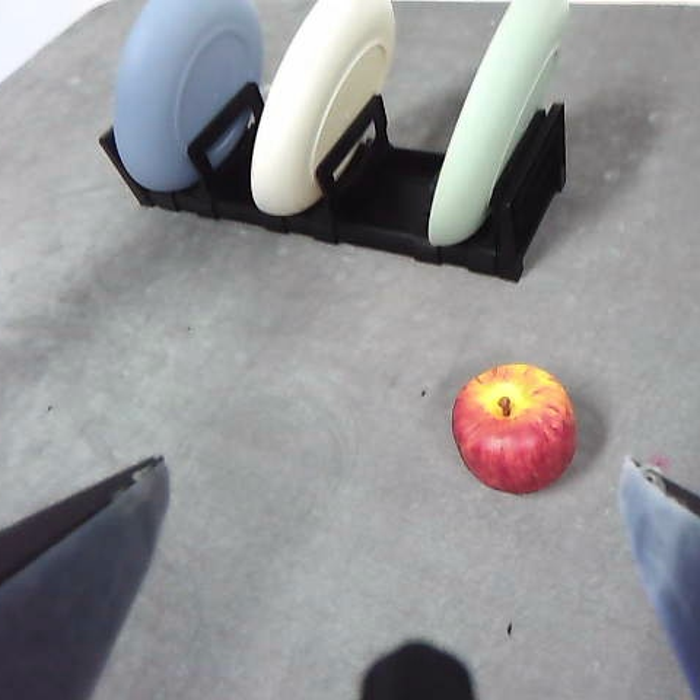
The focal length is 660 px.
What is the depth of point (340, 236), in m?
0.56
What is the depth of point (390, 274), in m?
0.54
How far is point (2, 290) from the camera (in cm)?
62.4
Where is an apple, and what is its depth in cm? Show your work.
Location: (512, 411)
Opposite edges: (514, 365), (514, 492)
Span in the image = 492 - 365 = 127 px
Actual span ≈ 7.3 cm
Depth = focal length * actual span / span in the image = 660 * 7.3 / 127 = 37.9 cm
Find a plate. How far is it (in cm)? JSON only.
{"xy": [188, 57], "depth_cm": 51.1}
